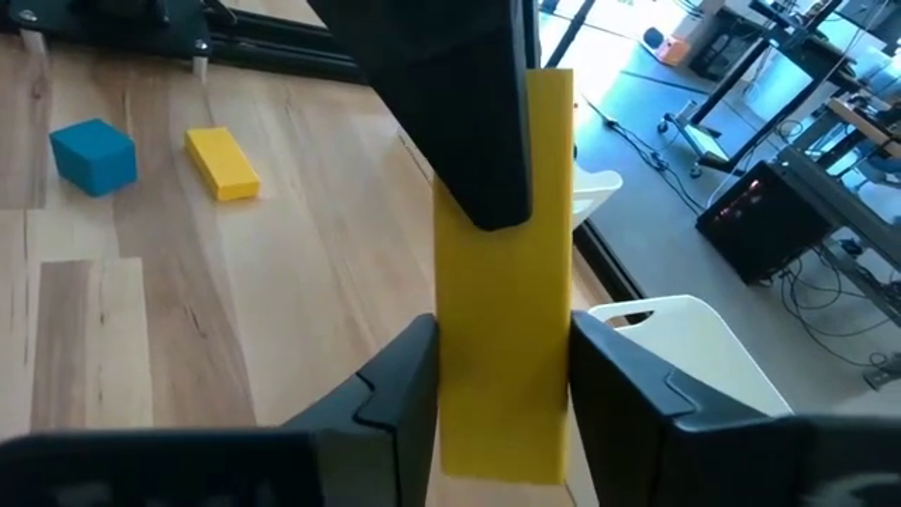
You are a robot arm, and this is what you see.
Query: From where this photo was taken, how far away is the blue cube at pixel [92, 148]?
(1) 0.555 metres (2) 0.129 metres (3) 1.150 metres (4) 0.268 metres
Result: 4
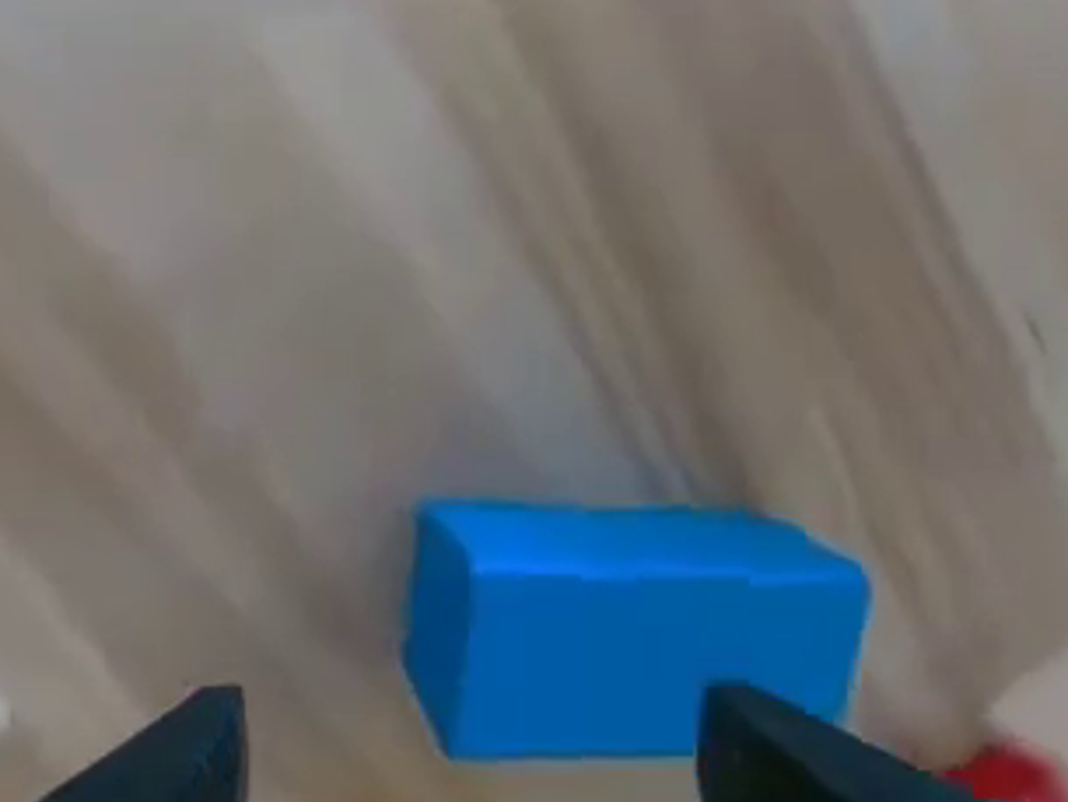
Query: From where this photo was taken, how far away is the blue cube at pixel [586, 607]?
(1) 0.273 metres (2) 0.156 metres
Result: 2
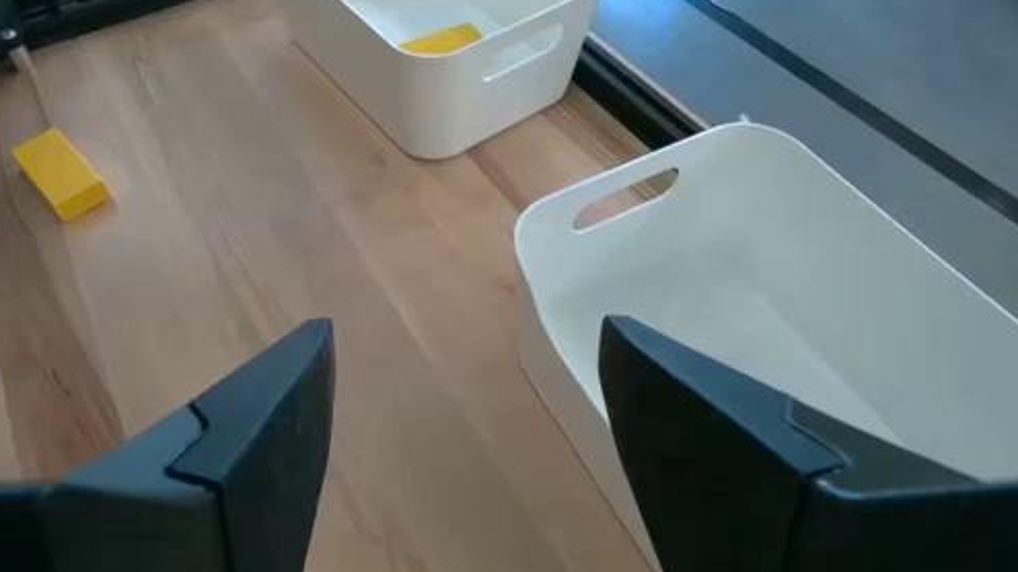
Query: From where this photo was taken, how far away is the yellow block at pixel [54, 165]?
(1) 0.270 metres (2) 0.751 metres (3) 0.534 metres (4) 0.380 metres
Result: 4
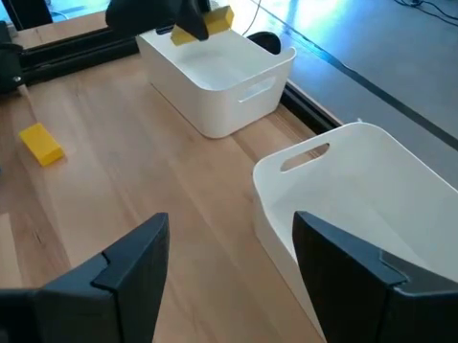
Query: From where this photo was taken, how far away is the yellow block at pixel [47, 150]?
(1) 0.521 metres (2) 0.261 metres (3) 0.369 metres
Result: 3
